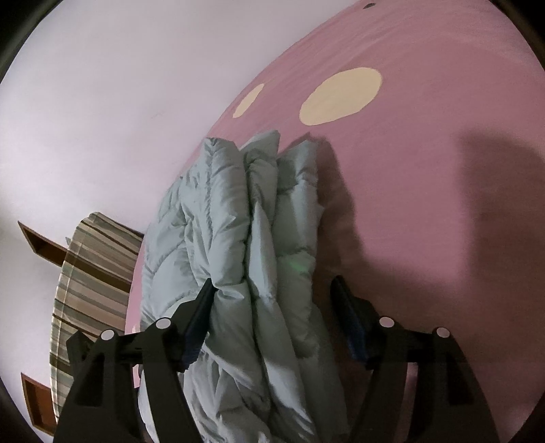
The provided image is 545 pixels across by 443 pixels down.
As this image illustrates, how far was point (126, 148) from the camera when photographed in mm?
661

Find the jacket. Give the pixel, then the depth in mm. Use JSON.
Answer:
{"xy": [238, 222], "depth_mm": 113}

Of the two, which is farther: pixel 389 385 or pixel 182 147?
pixel 182 147

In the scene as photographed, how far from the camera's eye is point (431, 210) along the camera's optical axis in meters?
0.08

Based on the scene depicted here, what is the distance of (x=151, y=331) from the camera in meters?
0.06

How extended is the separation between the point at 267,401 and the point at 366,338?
0.06m

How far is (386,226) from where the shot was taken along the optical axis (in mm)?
94

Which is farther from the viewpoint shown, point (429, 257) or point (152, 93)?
point (152, 93)

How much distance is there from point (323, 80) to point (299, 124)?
0.232 ft

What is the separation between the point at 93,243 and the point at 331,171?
1.48 meters

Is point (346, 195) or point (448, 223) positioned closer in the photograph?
point (448, 223)

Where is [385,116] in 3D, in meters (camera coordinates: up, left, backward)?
(0.075, -0.078, -0.111)

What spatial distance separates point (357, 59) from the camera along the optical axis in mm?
156

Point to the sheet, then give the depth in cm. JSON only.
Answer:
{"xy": [425, 187], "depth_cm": 8.2}

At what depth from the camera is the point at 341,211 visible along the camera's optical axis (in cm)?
12.0

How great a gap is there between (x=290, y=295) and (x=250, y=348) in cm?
3.3

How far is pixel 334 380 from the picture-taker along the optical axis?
0.08 metres

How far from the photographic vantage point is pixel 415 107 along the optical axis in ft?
0.31

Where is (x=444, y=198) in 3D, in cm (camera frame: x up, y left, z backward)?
(1.3, -8.3, -7.2)
